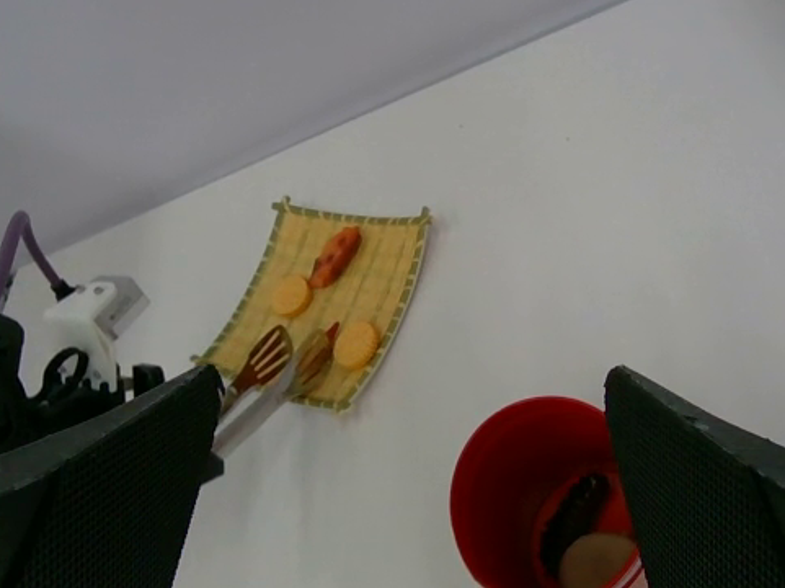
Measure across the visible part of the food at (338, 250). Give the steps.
Real span: about 7.5 cm
Edges: (314, 287), (354, 228)
Apparent span = sqrt((354 - 314)^2 + (287 - 228)^2) = 71 px
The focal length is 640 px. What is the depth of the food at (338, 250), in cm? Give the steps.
Distance from the camera = focal length * real span / apparent span = 640 * 7.5 / 71 = 67.6 cm
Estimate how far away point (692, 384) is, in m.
0.463
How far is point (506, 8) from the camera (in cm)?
72.5
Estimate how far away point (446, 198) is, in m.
0.667
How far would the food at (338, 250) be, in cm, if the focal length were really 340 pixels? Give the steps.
Distance from the camera = focal length * real span / apparent span = 340 * 7.5 / 71 = 35.9 cm
